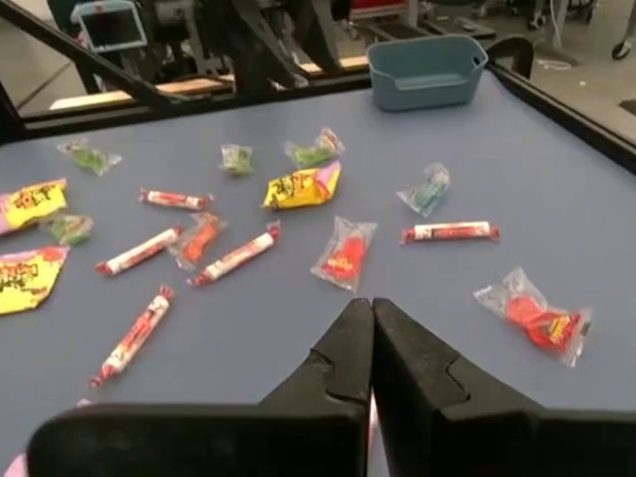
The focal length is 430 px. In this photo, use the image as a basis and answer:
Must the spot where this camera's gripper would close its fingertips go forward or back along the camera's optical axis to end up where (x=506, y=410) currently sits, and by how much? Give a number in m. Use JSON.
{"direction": "back", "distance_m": 0.053}

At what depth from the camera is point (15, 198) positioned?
0.454 metres

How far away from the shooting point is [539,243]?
0.345 m

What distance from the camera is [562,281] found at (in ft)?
1.016

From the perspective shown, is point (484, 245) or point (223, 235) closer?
point (484, 245)

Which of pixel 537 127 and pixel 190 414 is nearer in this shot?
pixel 190 414

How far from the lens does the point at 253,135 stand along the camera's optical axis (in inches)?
22.21

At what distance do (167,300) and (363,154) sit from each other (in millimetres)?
273

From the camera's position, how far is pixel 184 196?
17.50 inches

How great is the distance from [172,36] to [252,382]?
0.258 m

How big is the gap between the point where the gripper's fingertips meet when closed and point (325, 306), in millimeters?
210

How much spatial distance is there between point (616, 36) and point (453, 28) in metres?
2.277

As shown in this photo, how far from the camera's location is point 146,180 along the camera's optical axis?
1.624 feet

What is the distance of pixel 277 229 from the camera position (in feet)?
1.275

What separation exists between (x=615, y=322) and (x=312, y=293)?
8.25 inches

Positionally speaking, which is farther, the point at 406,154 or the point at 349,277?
the point at 406,154

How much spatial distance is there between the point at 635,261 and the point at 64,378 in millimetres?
420

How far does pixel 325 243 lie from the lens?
1.224ft

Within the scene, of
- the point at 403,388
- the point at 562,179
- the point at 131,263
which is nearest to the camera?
the point at 403,388

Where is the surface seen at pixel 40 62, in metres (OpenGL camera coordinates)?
(-2.399, 1.518, -3.781)

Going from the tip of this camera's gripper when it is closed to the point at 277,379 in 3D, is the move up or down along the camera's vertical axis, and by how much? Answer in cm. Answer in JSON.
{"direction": "down", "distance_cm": 7.0}

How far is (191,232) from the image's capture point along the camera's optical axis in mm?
383

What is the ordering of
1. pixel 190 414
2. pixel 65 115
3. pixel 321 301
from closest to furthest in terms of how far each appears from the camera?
pixel 190 414
pixel 321 301
pixel 65 115

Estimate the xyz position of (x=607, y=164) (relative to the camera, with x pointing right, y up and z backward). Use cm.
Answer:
(29.8, 7.6, -42.8)

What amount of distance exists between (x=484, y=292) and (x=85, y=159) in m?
0.484

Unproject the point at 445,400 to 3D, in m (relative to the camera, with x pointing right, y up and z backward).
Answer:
(0.018, -0.023, -0.059)

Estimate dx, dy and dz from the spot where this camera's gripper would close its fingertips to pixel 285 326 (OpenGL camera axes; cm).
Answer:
(-3.7, -4.3, -19.6)
